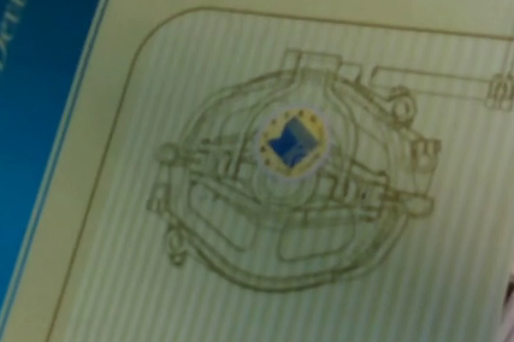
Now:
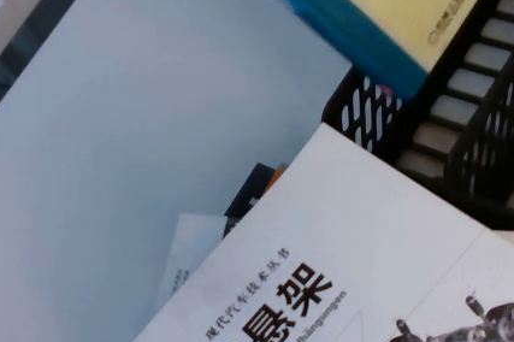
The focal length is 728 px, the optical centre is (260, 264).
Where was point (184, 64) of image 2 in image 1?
out of view
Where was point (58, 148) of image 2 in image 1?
out of view
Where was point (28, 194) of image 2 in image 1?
out of view
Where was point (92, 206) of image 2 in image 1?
out of view
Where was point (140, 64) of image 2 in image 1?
out of view
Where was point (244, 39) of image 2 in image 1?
out of view
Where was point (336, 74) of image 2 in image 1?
out of view
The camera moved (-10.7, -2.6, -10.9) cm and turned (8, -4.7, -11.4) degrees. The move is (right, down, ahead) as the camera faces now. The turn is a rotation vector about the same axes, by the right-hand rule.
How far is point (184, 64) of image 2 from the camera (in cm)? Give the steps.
Same point in image 1: out of view, so can't triangulate
Depth by eye ≈ 61.4 cm
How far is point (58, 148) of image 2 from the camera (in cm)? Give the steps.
Same point in image 1: out of view, so can't triangulate
Depth by eye ≈ 62.5 cm
